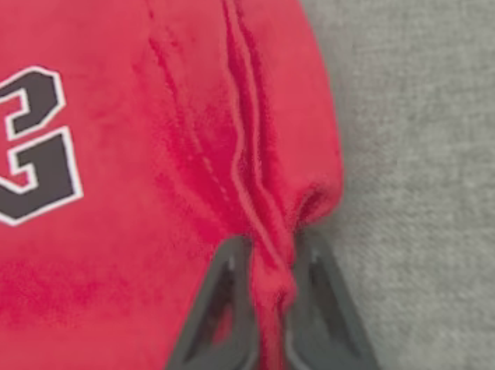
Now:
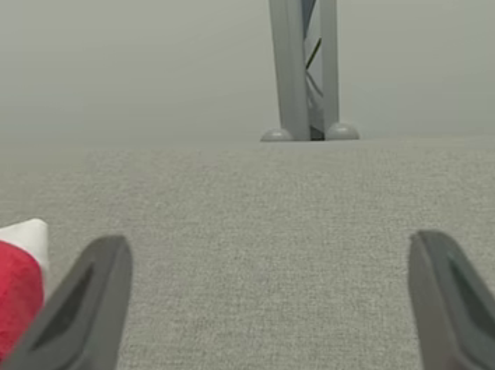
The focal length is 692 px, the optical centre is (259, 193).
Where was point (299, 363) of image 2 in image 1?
out of view
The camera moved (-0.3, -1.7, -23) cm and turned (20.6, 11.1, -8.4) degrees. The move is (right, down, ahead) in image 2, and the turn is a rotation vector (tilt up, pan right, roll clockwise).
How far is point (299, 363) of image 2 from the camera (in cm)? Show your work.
In image 1: out of view, so can't triangulate
Estimated depth ≈ 30.0 cm
